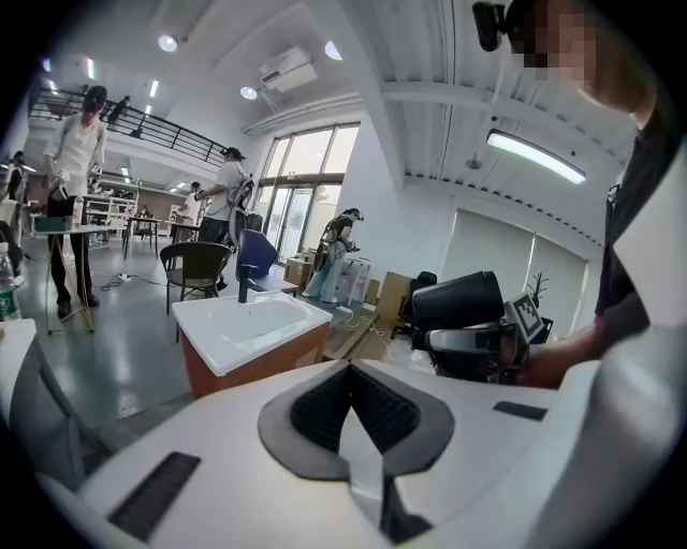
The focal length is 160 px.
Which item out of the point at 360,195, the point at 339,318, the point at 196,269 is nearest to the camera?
the point at 196,269

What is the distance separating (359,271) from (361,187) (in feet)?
6.097

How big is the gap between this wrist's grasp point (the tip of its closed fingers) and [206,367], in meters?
0.466

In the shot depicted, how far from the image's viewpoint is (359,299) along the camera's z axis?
305.6 centimetres

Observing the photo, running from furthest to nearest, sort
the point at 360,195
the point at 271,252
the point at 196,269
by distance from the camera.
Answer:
the point at 360,195, the point at 271,252, the point at 196,269

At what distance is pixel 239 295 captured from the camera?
675mm

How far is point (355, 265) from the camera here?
2762 millimetres

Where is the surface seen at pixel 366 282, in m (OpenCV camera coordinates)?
(0.395, 0.151, 3.059)

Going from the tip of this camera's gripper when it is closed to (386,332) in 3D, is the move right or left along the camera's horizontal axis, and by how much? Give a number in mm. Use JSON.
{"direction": "right", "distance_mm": 628}

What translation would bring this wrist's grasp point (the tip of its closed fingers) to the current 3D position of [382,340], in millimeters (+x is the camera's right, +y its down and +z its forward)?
(503, 863, 2020)

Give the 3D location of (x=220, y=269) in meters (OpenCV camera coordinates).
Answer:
(-0.933, -0.037, 1.034)

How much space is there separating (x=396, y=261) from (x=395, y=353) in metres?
1.647

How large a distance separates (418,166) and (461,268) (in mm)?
1951

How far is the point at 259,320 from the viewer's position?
25.03 inches

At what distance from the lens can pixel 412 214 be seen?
2.816 metres

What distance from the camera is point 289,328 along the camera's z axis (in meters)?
0.607

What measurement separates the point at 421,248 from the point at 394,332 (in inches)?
62.21

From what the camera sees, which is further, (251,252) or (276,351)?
(251,252)

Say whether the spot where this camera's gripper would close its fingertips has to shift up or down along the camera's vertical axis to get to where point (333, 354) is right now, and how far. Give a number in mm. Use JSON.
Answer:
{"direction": "down", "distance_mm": 700}

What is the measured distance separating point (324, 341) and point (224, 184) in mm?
1828

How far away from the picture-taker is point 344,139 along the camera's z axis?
3543 mm

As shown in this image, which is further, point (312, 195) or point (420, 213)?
point (312, 195)

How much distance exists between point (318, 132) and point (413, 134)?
12.139 ft

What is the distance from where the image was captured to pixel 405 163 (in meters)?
2.363

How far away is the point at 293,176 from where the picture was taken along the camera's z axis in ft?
13.342

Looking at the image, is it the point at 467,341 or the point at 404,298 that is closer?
the point at 467,341

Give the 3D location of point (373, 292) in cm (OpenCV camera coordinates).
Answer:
(53.3, 34.5, 314.0)
